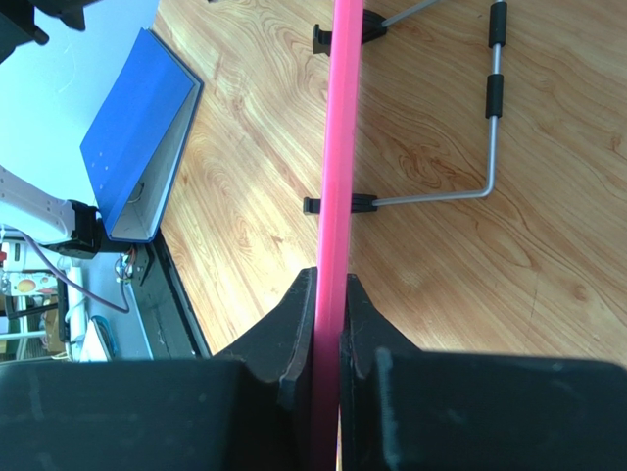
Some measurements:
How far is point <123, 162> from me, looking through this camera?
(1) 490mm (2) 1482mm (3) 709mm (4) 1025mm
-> (3)
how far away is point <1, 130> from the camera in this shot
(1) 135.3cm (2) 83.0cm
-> (2)
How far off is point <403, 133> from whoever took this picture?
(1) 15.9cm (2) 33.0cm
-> (2)
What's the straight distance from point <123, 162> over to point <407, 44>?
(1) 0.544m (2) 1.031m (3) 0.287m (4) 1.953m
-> (1)
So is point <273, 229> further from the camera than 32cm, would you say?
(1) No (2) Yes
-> (2)
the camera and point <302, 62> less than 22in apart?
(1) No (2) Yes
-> (2)
